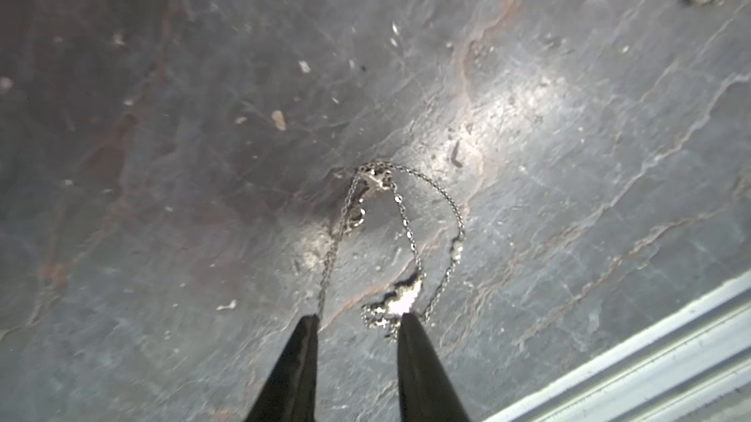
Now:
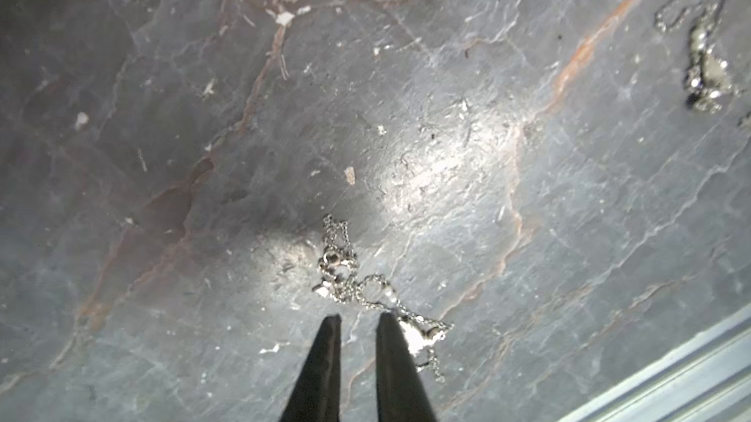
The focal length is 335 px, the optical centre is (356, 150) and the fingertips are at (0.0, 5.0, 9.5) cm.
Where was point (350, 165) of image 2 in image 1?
[277, 109]
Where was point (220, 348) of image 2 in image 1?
[177, 305]
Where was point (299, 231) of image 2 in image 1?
[235, 184]
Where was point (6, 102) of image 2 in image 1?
out of view
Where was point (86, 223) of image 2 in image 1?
[30, 187]
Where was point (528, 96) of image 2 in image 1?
[472, 9]
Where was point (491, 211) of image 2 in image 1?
[444, 149]
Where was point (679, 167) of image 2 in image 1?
[681, 80]
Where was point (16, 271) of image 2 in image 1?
out of view
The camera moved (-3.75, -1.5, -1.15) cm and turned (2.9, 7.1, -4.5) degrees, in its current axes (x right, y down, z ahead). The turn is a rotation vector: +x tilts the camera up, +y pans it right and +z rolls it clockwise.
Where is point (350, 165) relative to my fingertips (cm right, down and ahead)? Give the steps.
Same point in image 1: (277, 109)
Lens distortion: small
Corrected for the turn = (277, 109) rotated by (-2.9, -7.1, 4.5) degrees = (235, 117)
Shift in x = 235 − 350 = -115 px
Pixels from centre = 235 − 356 = -121 px
Depth = (focal length × move right − pixels from centre × move ahead) / shift = (335 × (-3.75) − (-121) × (-1.15)) / (-115) = (-1256.25 − 139.15) / (-115) = -1395.4 / (-115) = 12.1 cm
Right of the camera = (x − centre x) × depth / focal length = (350 − 356) × 12.1 / 335 = -0.2 cm
Down from the camera = (y − centre y) × depth / focal length = (165 − 150) × 12.1 / 335 = 0.5 cm
From the fingertips = (right, down, depth) − fingertips = (-0.2, 0.5, 12.1) − (0.0, 5.0, 9.5) = (-0.2, -4.5, 2.6) cm
Between the fingers? no
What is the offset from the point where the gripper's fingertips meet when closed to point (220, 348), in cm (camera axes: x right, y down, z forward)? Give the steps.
Same point in image 1: (177, 305)
Lens distortion: small
Corrected for the turn = (177, 305) rotated by (-2.9, -7.1, 4.5) degrees = (100, 322)
Shift in x = 100 − 220 = -120 px
Pixels from centre = 100 − 356 = -256 px
Depth = (focal length × move right − pixels from centre × move ahead) / shift = (335 × (-3.75) − (-256) × (-1.15)) / (-120) = (-1256.25 − 294.4) / (-120) = -1550.65 / (-120) = 12.9 cm
Right of the camera ≈ -5.3 cm
Down from the camera ≈ 7.2 cm
From the fingertips = (right, down, depth) − fingertips = (-5.3, 7.2, 12.9) − (0.0, 5.0, 9.5) = (-5.3, 2.2, 3.4) cm
Between the fingers? no
